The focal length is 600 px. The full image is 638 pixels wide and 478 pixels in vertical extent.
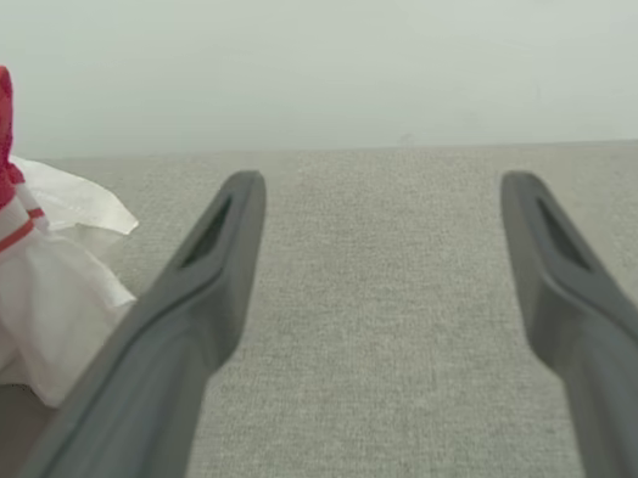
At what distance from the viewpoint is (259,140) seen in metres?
0.679

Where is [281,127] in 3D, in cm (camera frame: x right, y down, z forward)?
(-4.2, -12.8, 66.9)

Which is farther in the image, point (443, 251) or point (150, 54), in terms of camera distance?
point (150, 54)

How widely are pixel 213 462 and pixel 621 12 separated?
55.3cm

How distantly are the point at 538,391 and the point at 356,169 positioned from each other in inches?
8.80

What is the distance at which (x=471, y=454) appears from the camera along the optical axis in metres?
0.244

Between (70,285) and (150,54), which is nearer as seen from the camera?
(70,285)

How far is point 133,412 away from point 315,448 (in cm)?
19.3

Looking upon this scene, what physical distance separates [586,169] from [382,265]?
0.602 feet

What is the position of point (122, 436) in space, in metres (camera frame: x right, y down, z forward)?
(-0.021, 0.021, 0.070)

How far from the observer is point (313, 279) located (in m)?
0.333

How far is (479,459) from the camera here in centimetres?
24.2

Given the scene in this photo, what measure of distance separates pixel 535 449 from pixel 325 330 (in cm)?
10.9

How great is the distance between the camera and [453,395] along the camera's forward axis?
0.869 ft

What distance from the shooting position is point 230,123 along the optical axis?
673mm

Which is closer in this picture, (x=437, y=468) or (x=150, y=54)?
(x=437, y=468)

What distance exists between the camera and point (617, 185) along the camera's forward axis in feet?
1.273

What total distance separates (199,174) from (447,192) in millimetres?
187

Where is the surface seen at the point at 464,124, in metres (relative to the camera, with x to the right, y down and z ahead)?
(0.162, -0.128, 0.641)

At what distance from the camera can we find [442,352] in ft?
0.931

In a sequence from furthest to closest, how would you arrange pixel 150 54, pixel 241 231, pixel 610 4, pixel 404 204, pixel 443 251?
pixel 150 54, pixel 610 4, pixel 404 204, pixel 443 251, pixel 241 231

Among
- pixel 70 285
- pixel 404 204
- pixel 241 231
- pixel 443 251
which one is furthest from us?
pixel 404 204

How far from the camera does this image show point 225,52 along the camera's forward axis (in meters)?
0.624
